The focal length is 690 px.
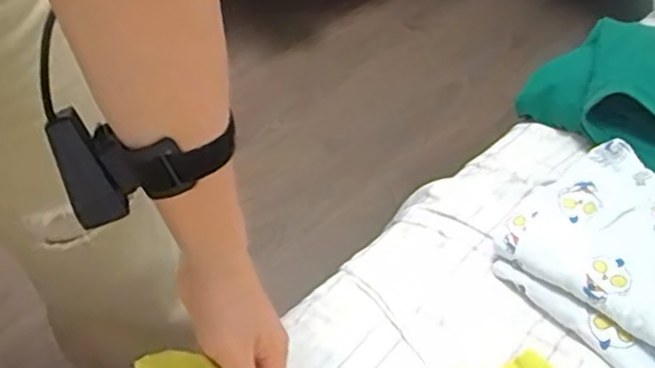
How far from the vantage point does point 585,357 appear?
0.513 metres

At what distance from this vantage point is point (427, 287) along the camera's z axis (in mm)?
573

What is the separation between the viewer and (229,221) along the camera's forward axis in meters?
0.445

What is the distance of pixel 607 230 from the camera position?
543mm

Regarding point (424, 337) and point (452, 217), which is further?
point (452, 217)

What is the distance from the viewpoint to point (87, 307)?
0.706 meters

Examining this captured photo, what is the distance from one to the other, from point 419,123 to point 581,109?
0.743 metres

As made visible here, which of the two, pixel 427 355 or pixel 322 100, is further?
pixel 322 100

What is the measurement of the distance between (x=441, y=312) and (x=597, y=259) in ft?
0.421

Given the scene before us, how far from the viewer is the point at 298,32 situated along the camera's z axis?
5.044ft

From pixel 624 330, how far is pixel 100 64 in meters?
0.397

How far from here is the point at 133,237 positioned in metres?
0.632

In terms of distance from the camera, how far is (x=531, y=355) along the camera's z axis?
0.516 m

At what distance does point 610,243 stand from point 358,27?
3.724ft

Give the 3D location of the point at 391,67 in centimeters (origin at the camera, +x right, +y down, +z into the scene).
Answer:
(14.1, -25.7, 151.0)

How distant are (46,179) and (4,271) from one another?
0.683 metres

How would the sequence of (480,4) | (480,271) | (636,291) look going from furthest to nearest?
(480,4) > (480,271) > (636,291)

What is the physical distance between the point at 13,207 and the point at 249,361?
231 mm

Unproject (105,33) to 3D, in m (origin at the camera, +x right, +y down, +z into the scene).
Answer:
(-0.111, -0.075, 0.353)

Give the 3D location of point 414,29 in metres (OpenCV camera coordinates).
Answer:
(0.202, -0.358, 1.577)

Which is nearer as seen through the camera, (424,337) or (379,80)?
(424,337)

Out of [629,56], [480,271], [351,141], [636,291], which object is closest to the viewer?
[636,291]

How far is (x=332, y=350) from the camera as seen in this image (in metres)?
0.543
